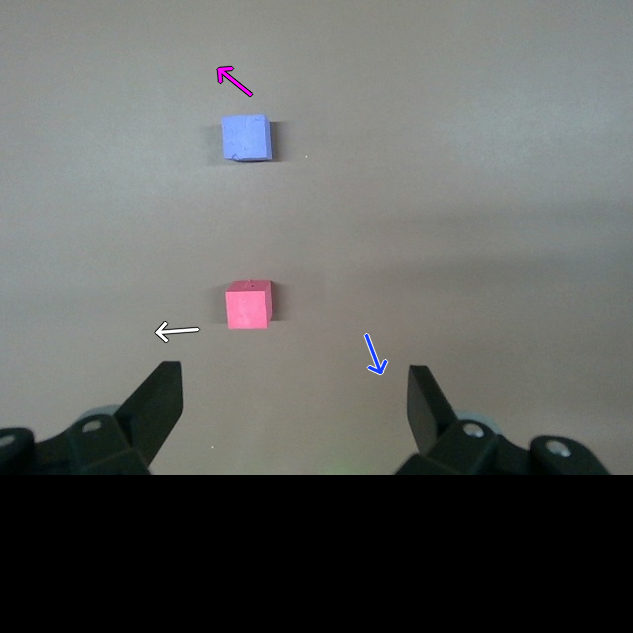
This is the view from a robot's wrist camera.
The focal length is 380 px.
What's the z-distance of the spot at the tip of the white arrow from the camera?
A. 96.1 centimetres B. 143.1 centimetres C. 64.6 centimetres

C. 64.6 centimetres

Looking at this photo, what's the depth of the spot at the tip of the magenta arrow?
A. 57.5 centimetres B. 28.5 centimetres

A. 57.5 centimetres

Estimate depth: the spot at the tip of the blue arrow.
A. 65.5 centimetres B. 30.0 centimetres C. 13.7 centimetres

A. 65.5 centimetres

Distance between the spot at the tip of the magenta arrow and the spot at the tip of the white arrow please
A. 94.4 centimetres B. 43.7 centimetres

B. 43.7 centimetres

